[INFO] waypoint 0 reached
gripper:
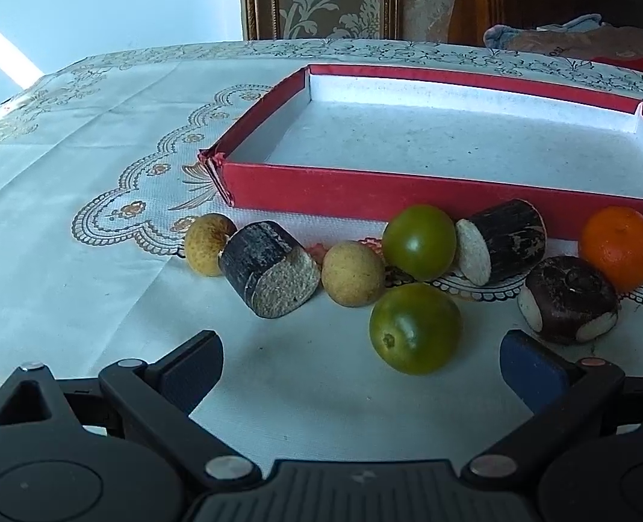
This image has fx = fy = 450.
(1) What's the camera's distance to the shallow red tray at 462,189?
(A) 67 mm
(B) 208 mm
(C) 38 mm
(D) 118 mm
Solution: (B)
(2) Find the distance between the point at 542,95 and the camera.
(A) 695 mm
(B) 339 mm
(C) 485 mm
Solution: (B)
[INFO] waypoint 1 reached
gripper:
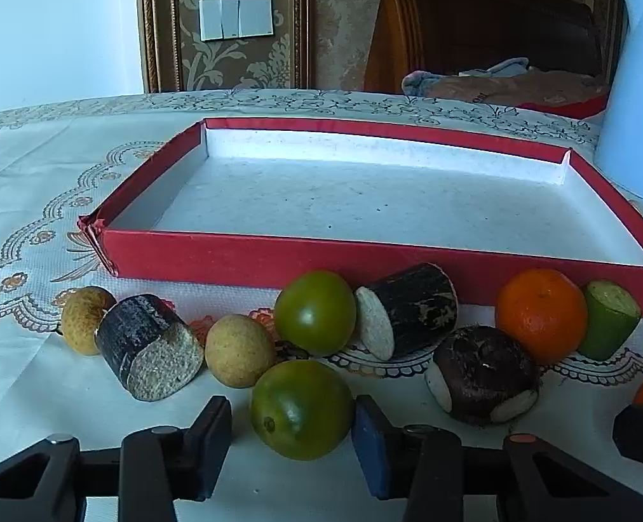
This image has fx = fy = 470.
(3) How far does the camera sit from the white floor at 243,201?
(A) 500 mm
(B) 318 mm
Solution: (B)
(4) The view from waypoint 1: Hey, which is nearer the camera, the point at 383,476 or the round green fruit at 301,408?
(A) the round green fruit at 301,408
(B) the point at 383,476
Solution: (B)
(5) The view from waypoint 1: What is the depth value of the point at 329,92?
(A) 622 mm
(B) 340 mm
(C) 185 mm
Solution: (A)
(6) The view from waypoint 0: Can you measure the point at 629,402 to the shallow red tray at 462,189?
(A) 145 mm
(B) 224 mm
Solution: (A)
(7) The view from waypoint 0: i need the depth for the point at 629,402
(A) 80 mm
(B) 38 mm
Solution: (A)
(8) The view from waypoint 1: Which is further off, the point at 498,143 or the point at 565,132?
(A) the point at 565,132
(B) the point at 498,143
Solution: (A)
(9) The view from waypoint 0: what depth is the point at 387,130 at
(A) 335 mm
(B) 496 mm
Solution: (A)
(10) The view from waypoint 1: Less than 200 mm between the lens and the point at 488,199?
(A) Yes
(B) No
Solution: (B)
